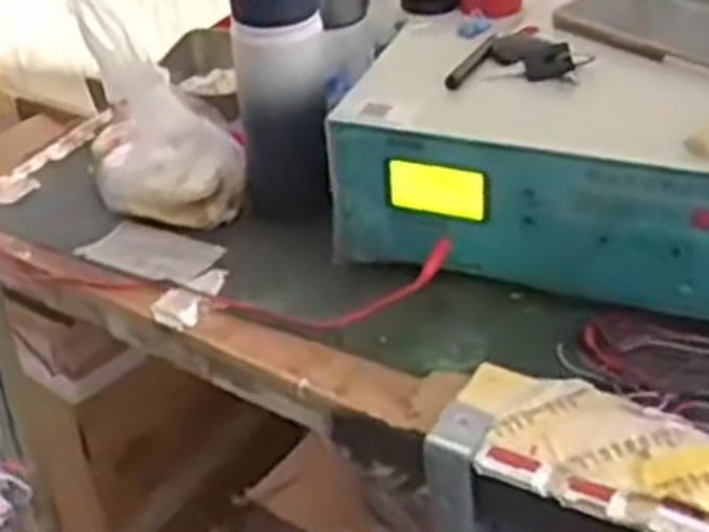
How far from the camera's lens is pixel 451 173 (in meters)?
0.781

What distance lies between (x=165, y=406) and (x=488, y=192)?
2.728 feet

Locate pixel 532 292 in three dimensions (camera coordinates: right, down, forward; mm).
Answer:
(126, 18, 793)

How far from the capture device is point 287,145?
2.855 feet

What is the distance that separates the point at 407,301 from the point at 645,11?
49.0 cm

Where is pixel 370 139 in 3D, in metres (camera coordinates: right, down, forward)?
(0.011, -0.092, 0.776)

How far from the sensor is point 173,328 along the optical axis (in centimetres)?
80.0

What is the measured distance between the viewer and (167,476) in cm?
150.7

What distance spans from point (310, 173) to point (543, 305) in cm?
21.5

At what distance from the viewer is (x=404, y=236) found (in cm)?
81.2

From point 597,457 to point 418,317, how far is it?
0.588ft

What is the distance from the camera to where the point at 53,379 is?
1.272 metres

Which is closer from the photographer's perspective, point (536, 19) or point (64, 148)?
point (536, 19)

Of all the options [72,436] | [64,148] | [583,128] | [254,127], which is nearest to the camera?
[583,128]

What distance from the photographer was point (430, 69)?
81.3 centimetres

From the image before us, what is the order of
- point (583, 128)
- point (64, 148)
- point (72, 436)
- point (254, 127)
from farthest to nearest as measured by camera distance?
1. point (72, 436)
2. point (64, 148)
3. point (254, 127)
4. point (583, 128)

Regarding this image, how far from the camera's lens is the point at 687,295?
760 millimetres

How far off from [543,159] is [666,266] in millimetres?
108

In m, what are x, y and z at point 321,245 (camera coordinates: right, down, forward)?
(-0.028, -0.017, 0.877)

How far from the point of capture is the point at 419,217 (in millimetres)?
804

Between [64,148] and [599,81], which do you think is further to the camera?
[64,148]

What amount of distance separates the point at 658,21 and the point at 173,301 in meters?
0.595

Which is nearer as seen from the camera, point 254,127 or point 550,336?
point 550,336
